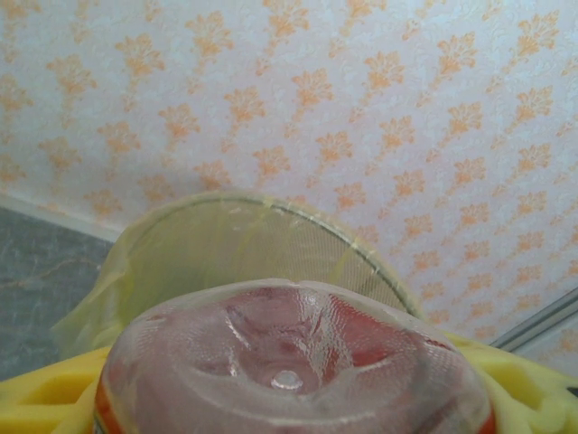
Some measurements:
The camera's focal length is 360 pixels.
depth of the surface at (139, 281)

The camera is 26.0 cm from the surface at (139, 281).

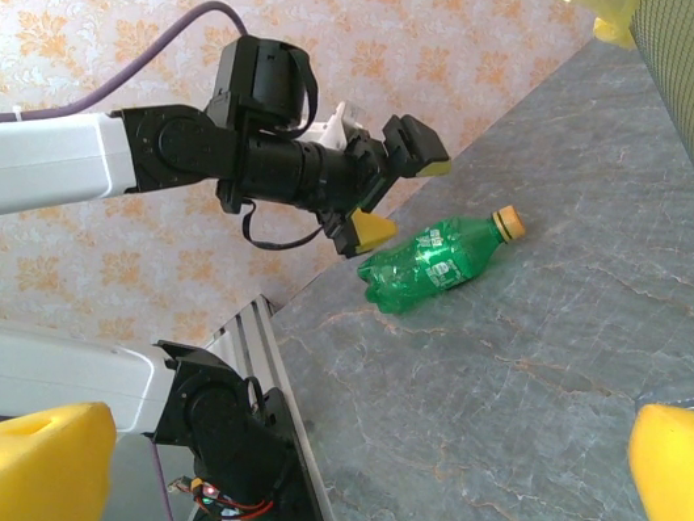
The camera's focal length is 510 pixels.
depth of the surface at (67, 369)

The camera is 35.1 cm from the surface at (67, 369).

